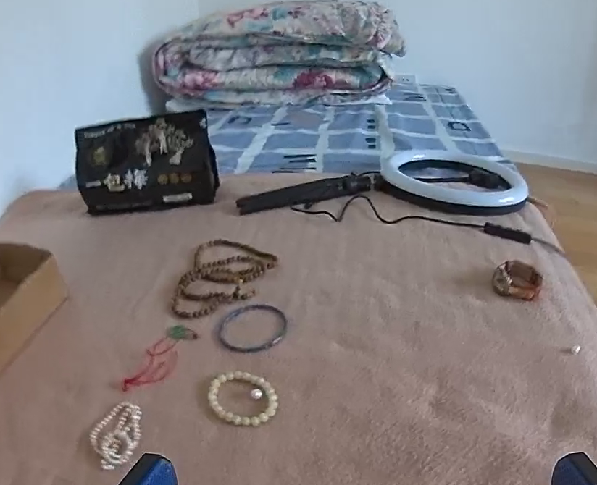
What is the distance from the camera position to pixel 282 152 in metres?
0.94

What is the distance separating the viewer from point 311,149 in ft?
3.12

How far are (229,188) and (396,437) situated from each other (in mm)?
533

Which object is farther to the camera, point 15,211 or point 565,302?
point 15,211

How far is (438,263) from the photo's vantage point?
0.52m

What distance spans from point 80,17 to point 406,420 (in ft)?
3.81

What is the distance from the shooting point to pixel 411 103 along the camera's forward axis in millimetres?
1348

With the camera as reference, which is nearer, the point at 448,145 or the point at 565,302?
the point at 565,302

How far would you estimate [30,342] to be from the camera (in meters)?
0.45

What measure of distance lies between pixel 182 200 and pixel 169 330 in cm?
30.4

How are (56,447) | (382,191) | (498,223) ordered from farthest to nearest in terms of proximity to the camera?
1. (382,191)
2. (498,223)
3. (56,447)

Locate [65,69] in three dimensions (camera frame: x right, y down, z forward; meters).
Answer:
(-0.573, -0.443, 0.930)

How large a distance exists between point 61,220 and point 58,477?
530mm

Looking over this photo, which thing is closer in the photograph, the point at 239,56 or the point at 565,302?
the point at 565,302

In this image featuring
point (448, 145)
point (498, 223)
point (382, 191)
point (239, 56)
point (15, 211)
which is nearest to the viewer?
point (498, 223)

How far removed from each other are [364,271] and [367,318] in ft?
0.28

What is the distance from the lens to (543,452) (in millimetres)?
282

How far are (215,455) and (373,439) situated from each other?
12.6cm

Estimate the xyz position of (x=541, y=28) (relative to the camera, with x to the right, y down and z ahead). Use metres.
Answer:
(0.901, -0.904, 1.443)

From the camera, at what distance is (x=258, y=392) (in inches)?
14.29

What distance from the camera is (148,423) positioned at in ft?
1.14

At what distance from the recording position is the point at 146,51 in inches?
51.16

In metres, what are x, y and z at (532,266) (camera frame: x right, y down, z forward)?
(0.293, 0.021, 0.508)
